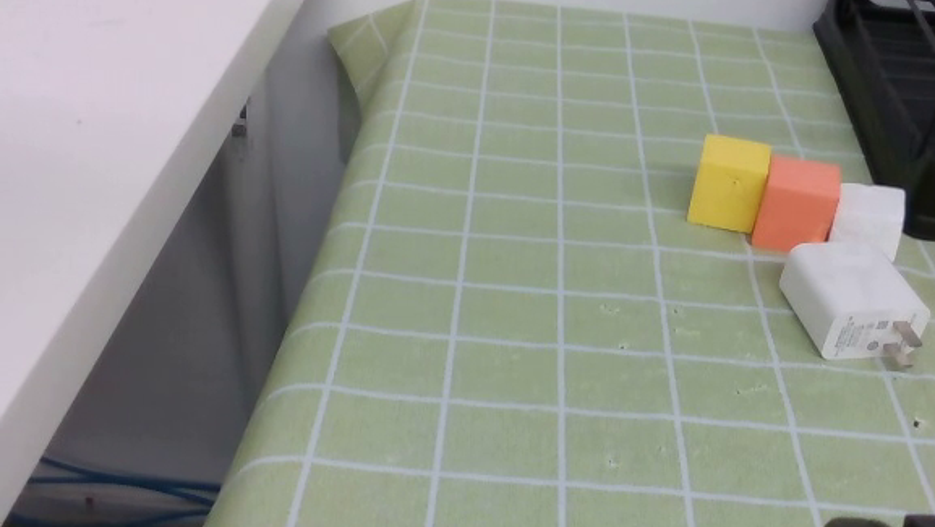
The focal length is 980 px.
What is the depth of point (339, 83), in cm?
80.8
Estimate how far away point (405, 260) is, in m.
0.479
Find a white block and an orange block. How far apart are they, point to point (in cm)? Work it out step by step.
White block: pixel (870, 216), depth ≈ 49.6 cm
Orange block: pixel (798, 201), depth ≈ 49.4 cm
Offset across the image ≈ 3.8 cm
Depth offset = 49.6 − 49.4 = 0.2 cm
Distance = √(offset across the image² + depth offset²) = √(3.8² + 0.2²) = 3.8 cm
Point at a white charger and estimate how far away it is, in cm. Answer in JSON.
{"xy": [851, 302], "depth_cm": 43.6}
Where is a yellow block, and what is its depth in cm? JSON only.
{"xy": [730, 182], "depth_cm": 50.8}
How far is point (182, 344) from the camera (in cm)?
96.5
